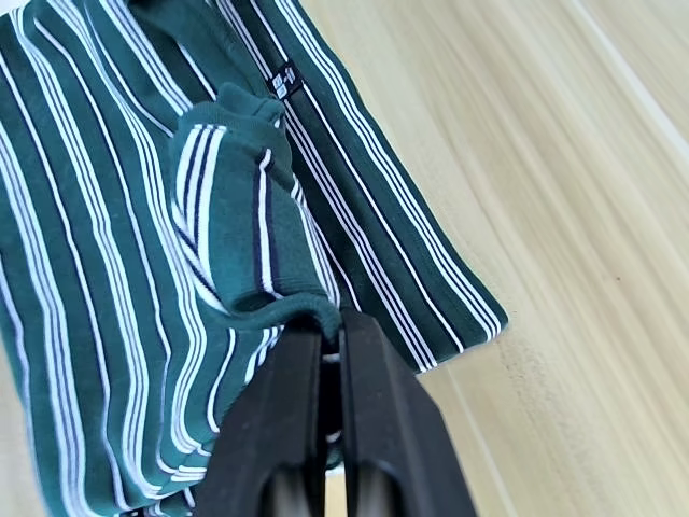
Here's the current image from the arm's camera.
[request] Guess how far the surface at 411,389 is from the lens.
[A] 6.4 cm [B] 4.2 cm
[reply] A
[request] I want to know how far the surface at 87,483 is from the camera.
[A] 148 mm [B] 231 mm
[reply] A
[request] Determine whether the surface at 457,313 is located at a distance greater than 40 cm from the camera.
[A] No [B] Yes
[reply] A
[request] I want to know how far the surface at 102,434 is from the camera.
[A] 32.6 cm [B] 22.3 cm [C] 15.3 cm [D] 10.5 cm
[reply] C
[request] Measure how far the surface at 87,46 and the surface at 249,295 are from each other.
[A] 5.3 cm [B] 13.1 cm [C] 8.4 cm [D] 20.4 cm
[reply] D
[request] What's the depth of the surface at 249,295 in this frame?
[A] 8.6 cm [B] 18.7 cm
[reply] A
